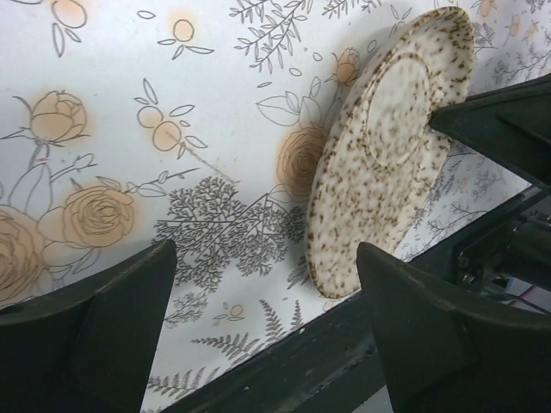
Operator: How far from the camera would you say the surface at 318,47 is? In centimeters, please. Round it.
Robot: 17 centimeters
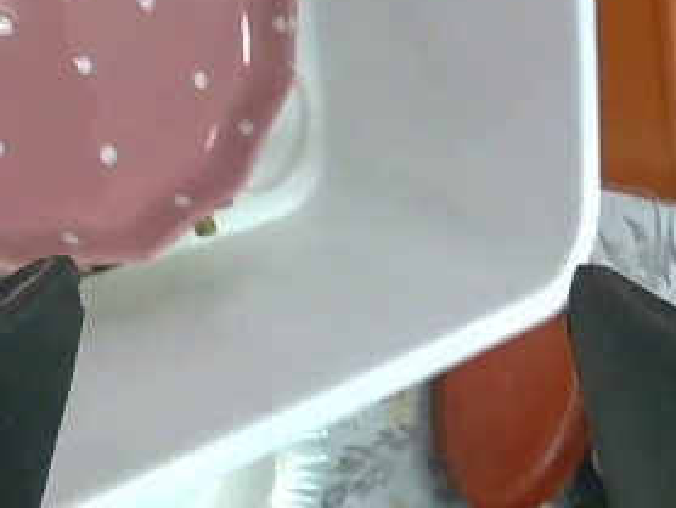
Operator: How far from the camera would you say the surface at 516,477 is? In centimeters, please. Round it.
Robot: 66 centimeters
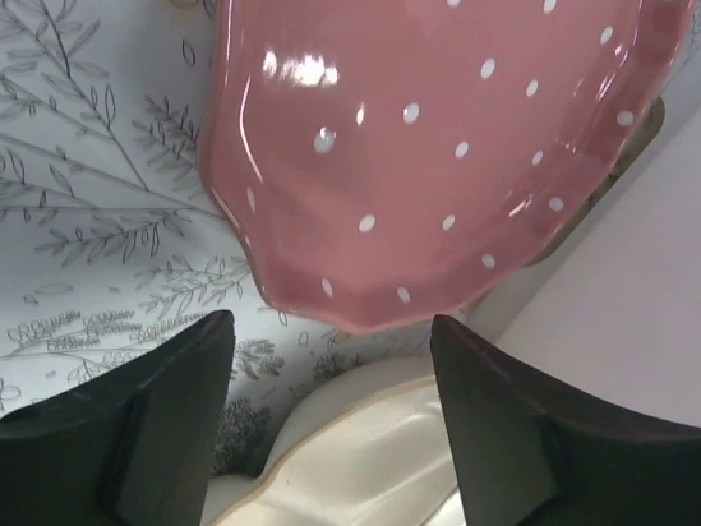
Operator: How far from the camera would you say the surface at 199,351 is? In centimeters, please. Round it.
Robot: 11 centimeters
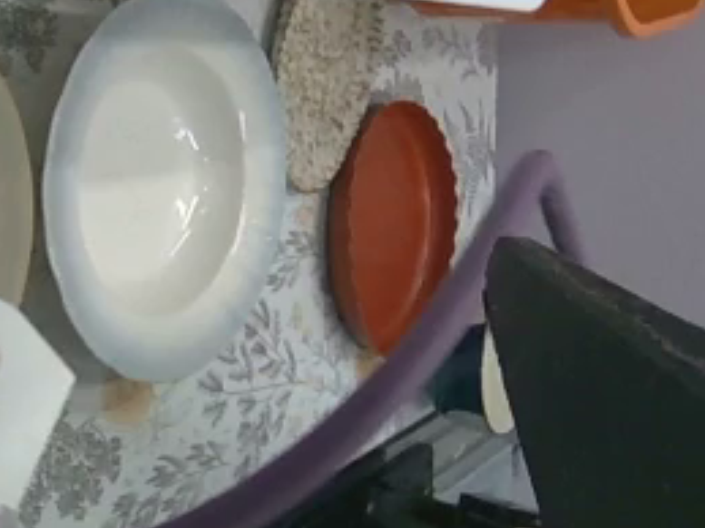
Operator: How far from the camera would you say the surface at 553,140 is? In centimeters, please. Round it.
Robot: 95 centimeters
